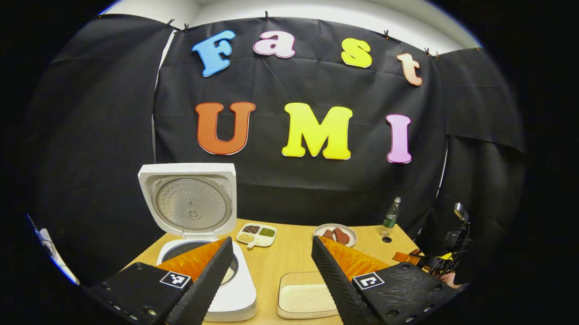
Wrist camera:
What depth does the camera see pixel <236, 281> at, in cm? 25.9cm
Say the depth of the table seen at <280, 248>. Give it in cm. 54.7cm
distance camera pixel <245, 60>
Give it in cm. 71.6cm
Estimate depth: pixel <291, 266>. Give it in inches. 17.7in
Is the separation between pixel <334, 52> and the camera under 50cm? no
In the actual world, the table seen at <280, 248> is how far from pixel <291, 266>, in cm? 10.9cm
